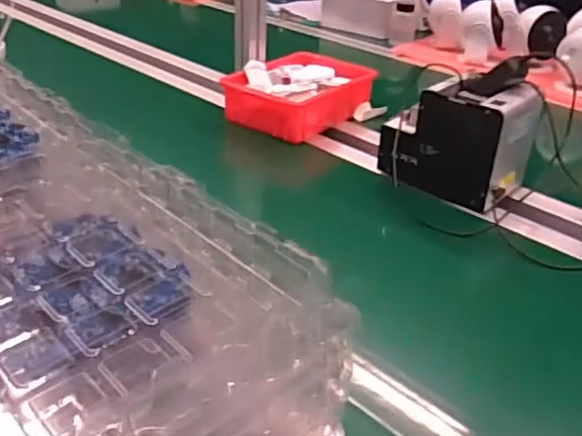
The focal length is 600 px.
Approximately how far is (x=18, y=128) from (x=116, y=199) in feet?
0.500

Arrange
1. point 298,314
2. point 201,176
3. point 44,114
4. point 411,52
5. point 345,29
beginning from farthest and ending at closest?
point 345,29
point 411,52
point 201,176
point 44,114
point 298,314

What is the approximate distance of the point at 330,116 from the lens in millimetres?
1030

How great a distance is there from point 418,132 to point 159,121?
63.8cm

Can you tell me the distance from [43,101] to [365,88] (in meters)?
0.634

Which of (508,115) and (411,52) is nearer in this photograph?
(508,115)

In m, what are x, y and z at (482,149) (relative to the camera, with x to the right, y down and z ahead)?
(0.243, -0.086, 0.758)

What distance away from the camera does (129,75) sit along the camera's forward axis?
1.270 meters

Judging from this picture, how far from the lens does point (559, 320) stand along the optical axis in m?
0.875

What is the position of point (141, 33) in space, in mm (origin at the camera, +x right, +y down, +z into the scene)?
(-610, -754, 2448)

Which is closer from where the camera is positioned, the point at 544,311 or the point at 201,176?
the point at 544,311

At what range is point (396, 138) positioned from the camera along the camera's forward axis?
2.761ft

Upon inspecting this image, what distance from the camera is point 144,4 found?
7.953ft

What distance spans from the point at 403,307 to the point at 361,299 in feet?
0.298

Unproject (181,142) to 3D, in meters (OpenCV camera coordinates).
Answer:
(-0.229, -0.157, 1.249)

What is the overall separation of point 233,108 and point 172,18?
1.397m

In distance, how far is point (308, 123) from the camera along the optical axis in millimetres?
982

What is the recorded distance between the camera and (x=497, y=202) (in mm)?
793

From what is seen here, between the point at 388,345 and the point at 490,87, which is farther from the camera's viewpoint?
the point at 388,345

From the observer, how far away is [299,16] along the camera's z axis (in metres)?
1.735

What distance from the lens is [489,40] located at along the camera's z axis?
1.334m

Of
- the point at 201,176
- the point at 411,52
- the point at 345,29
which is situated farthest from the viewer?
the point at 345,29

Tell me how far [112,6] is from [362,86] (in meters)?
1.931
